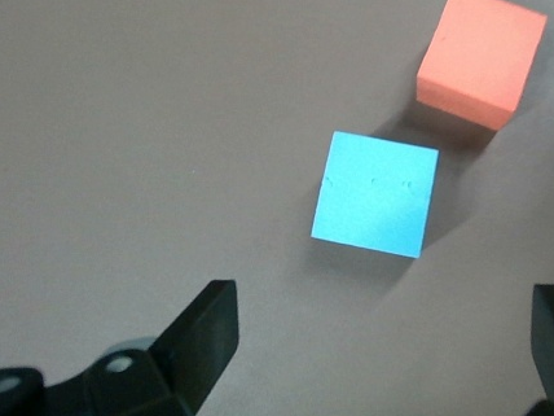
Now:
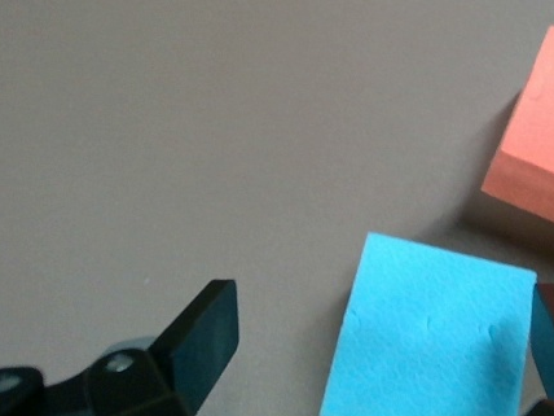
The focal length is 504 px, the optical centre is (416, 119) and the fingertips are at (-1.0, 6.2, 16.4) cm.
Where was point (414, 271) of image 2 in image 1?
[362, 153]
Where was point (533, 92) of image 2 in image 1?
[441, 35]
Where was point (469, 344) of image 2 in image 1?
[396, 193]
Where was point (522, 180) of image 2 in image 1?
[437, 94]
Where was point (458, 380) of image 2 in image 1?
[389, 213]
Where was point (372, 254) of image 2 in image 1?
[336, 144]
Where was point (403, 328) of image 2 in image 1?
[357, 186]
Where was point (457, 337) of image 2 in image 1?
[389, 190]
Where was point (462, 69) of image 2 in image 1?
[403, 10]
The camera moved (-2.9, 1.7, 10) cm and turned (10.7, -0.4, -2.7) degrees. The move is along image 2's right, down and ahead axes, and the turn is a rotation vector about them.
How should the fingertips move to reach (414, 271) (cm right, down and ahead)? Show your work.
Match in image 1: (362, 153)
Lens distortion: small
Without the rotation = (362, 153) rotated by (-10.7, 0.4, 2.7) degrees = (360, 247)
Disparity in x = 360 - 414 = -54 px
Pixels from centre = 360 - 416 = -56 px
Depth = (focal length · move right - pixels from centre · move ahead) / disparity = (504 · (-2.9) - (-56) · 10) / (-54) = (-1461.6 - (-560)) / (-54) = -901.6 / (-54) = 16.7 cm
Right of the camera = (x - centre x) · depth / focal length = (414 - 416) · 16.7 / 504 = -0.1 cm
Down from the camera = (y - centre y) · depth / focal length = (271 - 119) · 16.7 / 504 = 5.0 cm
Offset = (right, down, depth) - fingertips = (-0.1, 5.0, 16.7) - (-1.0, 6.2, 16.4) = (0.9, -1.2, 0.3) cm
Between the fingers? maybe
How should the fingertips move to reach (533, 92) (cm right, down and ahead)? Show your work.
Match in image 1: (441, 35)
Lens distortion: small
Without the rotation = (441, 35) rotated by (-10.7, 0.4, 2.7) degrees = (446, 131)
Disparity in x = 446 - 533 = -87 px
Pixels from centre = 446 - 416 = 30 px
Depth = (focal length · move right - pixels from centre · move ahead) / disparity = (504 · (-2.9) - 30 · 10) / (-87) = (-1461.6 - 300) / (-87) = -1761.6 / (-87) = 20.2 cm
Right of the camera = (x - centre x) · depth / focal length = (533 - 416) · 20.2 / 504 = 4.7 cm
Down from the camera = (y - centre y) · depth / focal length = (92 - 119) · 20.2 / 504 = -1.1 cm
Offset = (right, down, depth) - fingertips = (4.7, -1.1, 20.2) - (-1.0, 6.2, 16.4) = (5.7, -7.3, 3.8) cm
Between the fingers? no
